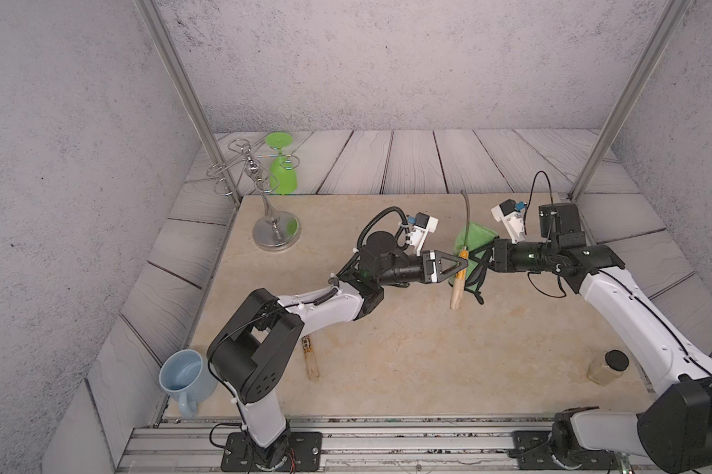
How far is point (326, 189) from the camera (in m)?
1.26
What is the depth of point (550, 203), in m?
0.62
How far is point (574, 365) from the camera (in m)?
0.87
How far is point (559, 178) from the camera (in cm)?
122.9
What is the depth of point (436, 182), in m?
1.23
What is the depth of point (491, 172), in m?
1.21
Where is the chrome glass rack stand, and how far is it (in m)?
(279, 232), 1.135 m
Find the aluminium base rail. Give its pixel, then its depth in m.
(456, 446), 0.759 m
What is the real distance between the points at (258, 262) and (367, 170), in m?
0.45
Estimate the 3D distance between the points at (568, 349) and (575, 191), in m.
0.58
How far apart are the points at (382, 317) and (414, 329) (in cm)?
9.1
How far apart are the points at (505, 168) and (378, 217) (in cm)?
70.6
